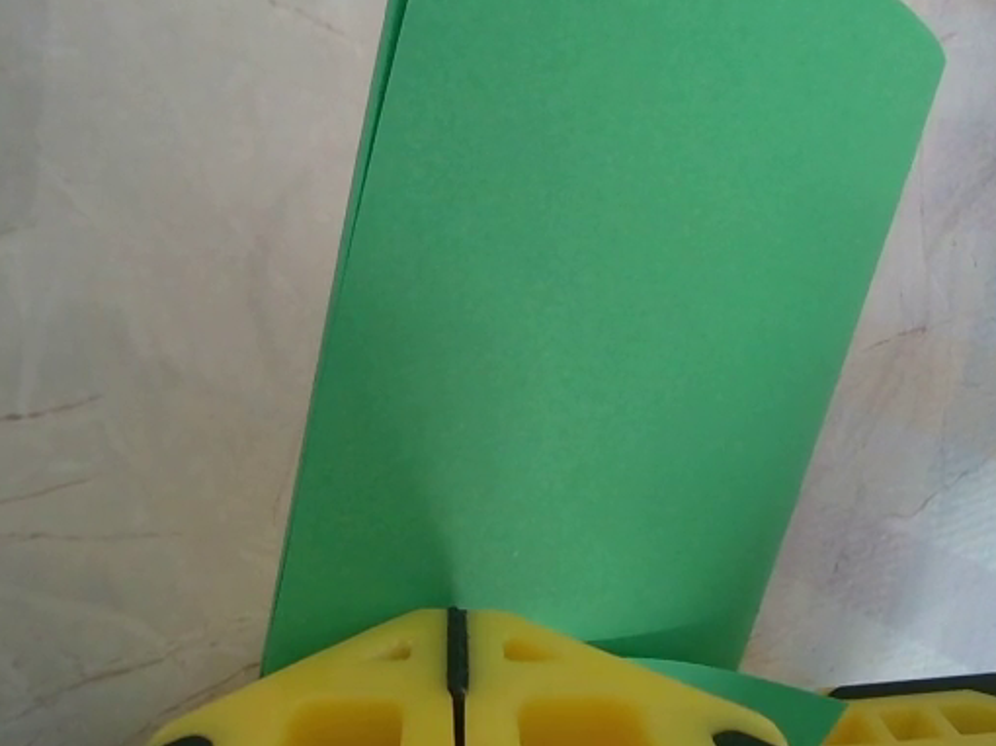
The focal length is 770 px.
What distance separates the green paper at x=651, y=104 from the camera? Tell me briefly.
Estimated at 91 millimetres.
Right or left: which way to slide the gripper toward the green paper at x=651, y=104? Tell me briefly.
I'm going with right.
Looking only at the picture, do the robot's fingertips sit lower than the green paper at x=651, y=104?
Yes.
